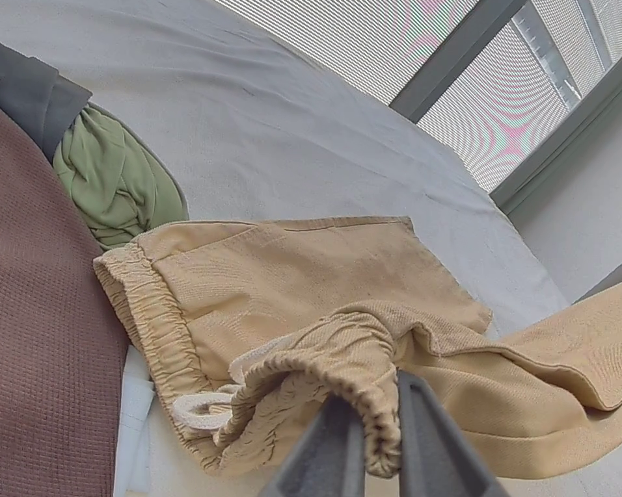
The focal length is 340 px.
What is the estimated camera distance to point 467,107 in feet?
4.766

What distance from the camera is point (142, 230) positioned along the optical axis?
0.837ft

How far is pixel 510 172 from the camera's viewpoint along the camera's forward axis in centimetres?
186.8

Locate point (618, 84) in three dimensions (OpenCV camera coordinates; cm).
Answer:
(177.9, -93.2, 129.7)

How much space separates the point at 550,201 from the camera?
5.752 feet

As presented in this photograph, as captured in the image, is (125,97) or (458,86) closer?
(125,97)

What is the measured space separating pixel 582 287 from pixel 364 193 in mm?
1842

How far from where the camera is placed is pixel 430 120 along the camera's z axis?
1.483m

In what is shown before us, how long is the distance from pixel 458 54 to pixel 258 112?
1.175 m

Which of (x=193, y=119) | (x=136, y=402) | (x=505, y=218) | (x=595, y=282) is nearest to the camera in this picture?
(x=136, y=402)

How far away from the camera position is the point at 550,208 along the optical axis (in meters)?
1.754

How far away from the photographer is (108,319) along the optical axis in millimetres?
197

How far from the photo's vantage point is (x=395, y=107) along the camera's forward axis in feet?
4.772

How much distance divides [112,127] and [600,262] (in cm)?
222.5

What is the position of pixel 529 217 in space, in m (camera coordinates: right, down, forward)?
(1.391, -0.169, 1.865)

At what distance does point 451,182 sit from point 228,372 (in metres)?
1.058

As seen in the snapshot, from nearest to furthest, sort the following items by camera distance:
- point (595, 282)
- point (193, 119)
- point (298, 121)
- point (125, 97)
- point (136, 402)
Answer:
point (136, 402) → point (125, 97) → point (193, 119) → point (298, 121) → point (595, 282)

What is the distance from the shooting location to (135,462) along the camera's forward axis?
0.541 feet

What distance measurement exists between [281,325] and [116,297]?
0.113 metres

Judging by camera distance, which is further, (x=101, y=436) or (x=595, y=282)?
(x=595, y=282)

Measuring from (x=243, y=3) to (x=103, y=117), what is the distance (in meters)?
1.023

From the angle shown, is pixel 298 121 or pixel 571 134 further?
pixel 571 134

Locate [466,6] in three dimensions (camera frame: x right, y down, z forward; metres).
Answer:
(0.650, -1.061, 1.130)
